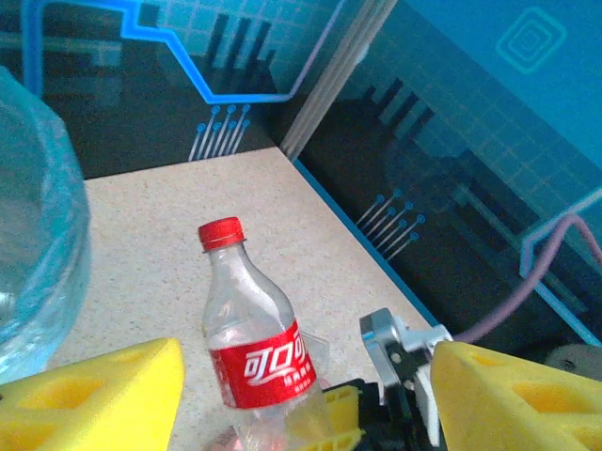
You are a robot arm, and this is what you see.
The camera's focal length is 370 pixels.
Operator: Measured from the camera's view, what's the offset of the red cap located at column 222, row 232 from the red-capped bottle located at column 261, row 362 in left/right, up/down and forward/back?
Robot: 2.7 cm to the left; 8.4 cm up; 0.8 cm forward
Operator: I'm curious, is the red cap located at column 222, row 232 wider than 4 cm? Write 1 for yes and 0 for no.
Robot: 0
